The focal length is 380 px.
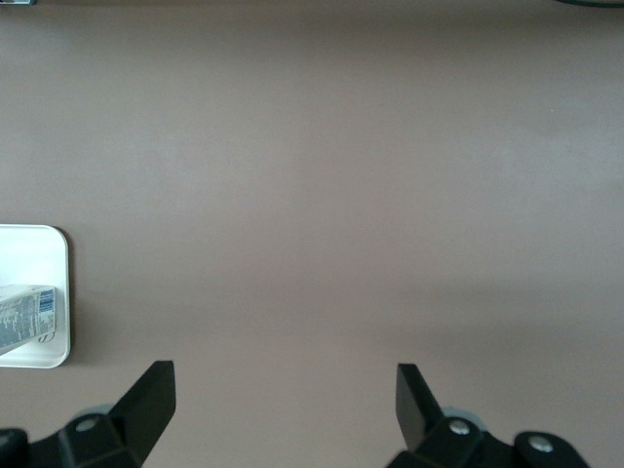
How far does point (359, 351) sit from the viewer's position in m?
0.565

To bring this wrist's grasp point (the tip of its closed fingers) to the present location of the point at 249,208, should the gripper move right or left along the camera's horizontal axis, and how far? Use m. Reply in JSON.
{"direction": "left", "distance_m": 0.085}

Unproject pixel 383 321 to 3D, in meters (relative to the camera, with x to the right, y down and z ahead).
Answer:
(0.103, 0.127, 0.560)

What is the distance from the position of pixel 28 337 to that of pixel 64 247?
0.447 feet

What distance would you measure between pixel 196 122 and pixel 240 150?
7.7 cm

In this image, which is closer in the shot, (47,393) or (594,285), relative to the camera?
(594,285)

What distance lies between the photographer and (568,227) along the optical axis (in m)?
0.540

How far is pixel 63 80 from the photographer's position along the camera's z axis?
555mm

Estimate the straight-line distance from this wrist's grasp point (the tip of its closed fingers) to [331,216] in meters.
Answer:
0.400

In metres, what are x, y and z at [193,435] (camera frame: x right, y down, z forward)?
(-0.189, 0.312, 0.584)

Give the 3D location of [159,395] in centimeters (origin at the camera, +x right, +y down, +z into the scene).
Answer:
(-5.6, 5.8, 13.5)

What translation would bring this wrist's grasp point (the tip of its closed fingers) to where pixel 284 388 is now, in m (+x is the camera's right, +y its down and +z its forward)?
(-0.035, 0.174, 0.410)

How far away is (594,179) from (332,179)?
0.373 metres

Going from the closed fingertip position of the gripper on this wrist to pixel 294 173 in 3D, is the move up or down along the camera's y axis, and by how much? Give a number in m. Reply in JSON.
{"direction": "up", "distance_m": 0.151}

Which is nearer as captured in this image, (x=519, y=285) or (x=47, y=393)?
(x=519, y=285)

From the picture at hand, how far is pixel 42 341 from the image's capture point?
0.575m

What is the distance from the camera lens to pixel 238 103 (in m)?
0.547

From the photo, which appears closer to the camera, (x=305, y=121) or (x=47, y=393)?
(x=305, y=121)

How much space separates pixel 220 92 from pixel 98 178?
225 millimetres

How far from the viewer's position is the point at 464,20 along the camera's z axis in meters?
0.526

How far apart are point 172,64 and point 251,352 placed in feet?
1.450

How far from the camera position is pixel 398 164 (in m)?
0.543

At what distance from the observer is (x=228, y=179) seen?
0.555 m

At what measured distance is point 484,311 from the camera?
21.77 inches

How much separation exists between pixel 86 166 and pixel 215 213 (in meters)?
0.210
